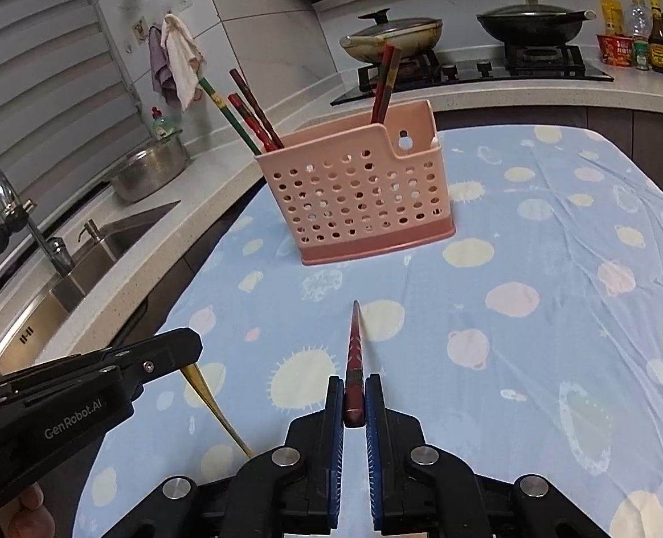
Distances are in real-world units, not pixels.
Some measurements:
(1) How far apart, point to point, are the spot at [589, 296] and the spot at [614, 265]? Reply in plain English.
Solution: Looks like 5.8 centimeters.
(2) Is the spot at [343, 167] in front of the spot at [268, 223], as seen from the camera? Answer yes or no.
Solution: yes
(3) Camera-to-spot at [589, 296] range? Reply in plain English.
Solution: Roughly 24.8 centimeters.
(4) If I'm looking through this camera, how far away is the spot at [488, 452]? Reply in plain English.
Solution: Close to 18.9 centimeters.
(5) How far is the spot at [488, 452] to the spot at [220, 230]? Reply in plain English.
Solution: Estimated: 56.6 centimeters.
(6) From the camera, how far is the spot at [614, 265]? Reply in plain English.
Solution: 26.2 centimeters from the camera.
(7) What's the camera depth reading for the spot at [110, 169]? Reply in plain English.
Solution: The depth is 96.3 centimeters.
(8) Report the depth value at the spot at [220, 230]. Reply in plain English.
Solution: 62.6 centimeters, roughly.
